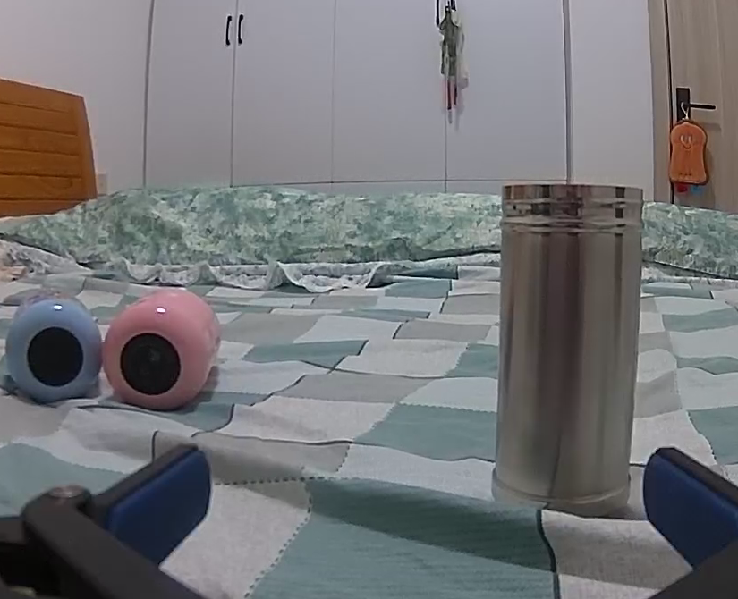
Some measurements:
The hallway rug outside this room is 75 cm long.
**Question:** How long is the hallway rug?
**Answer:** 75 cm

**Question:** I need to know which is nearer the camera, the steel cup at (566,342) or point (680,22).
**Answer:** The steel cup at (566,342)

**Question:** Report the depth value at point (37,10). Answer in centimeters. No need to be exact. Spell it out.
**Answer:** One hundred ninety-six centimetres

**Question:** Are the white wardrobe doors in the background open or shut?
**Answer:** Shut

**Question:** If I'm looking through this camera, how far away is point (463,337)? Answer in centimeters. No need to be exact. Spell it out.
**Answer:** Sixty-nine centimetres

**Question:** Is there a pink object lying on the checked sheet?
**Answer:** Yes, there is.

**Question:** How far off is point (294,339) from whoever took this picture? Answer in centimeters. No need to be exact. Spell it out.
**Answer:** Seventy centimetres

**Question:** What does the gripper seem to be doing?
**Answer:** Reaching to grasp the metal cylinder

